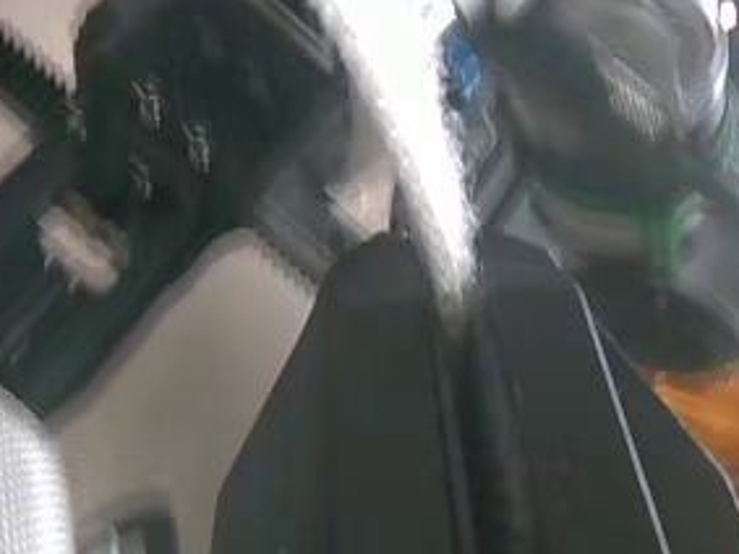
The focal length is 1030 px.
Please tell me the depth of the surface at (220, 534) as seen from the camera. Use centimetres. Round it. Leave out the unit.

6

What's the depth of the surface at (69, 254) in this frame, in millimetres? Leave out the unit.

152

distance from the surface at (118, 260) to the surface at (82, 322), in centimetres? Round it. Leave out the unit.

1

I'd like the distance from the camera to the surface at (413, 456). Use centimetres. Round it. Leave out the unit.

6

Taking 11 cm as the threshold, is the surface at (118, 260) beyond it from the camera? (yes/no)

yes

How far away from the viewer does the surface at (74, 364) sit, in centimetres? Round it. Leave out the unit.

15

